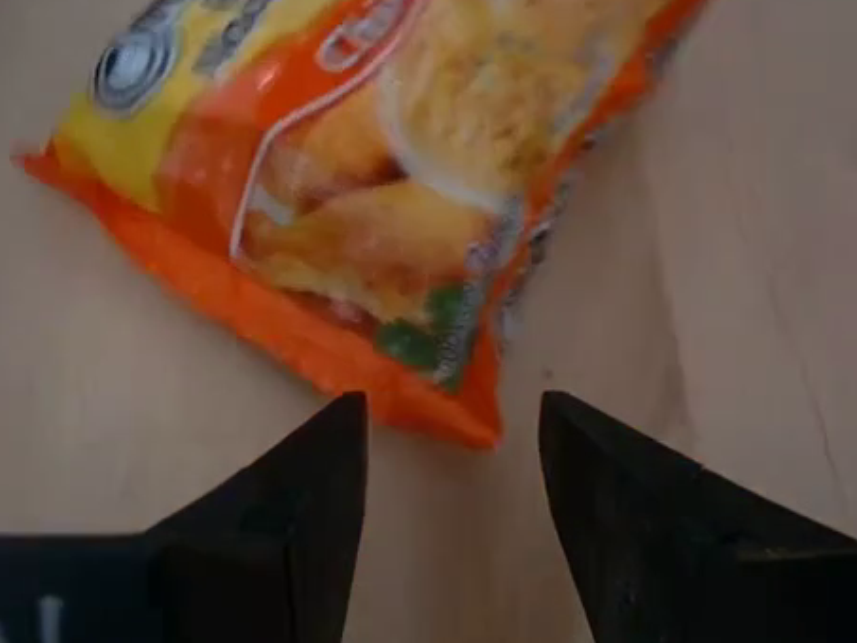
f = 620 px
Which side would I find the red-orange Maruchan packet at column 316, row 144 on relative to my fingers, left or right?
left
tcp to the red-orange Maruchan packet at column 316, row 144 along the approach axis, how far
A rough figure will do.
about 2 cm
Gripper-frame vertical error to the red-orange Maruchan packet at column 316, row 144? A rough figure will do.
5 cm up
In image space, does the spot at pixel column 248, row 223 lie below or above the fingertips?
above
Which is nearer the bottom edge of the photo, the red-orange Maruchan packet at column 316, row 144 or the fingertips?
the fingertips
